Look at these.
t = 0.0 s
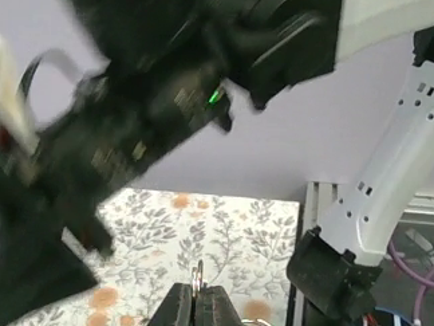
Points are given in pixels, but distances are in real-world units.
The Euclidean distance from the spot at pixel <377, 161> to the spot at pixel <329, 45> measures 22.0 cm.
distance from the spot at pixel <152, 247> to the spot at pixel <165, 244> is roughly 2.0 cm
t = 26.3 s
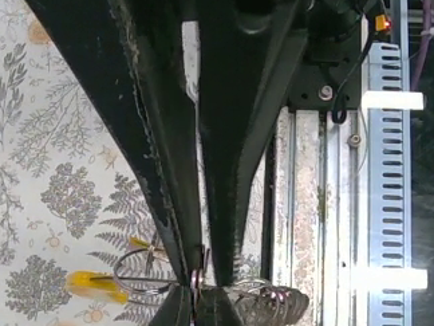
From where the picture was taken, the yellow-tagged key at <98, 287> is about 47.2 cm away.
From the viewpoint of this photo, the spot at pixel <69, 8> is 9.9 cm away.
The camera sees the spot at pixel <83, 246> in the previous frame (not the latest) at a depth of 29.4 cm.
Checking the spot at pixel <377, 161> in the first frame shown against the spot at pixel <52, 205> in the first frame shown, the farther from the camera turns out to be the spot at pixel <377, 161> in the first frame shown.
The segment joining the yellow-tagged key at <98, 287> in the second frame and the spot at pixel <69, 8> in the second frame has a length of 40.9 cm.
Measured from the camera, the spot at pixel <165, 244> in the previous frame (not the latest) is 75.9 cm away.
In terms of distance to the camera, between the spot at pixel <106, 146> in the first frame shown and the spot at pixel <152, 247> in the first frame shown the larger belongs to the spot at pixel <152, 247> in the first frame shown.
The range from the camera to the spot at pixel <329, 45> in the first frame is 31.9 cm.
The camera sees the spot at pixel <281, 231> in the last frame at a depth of 49.0 cm.
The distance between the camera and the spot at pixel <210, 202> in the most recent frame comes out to 12.6 cm.
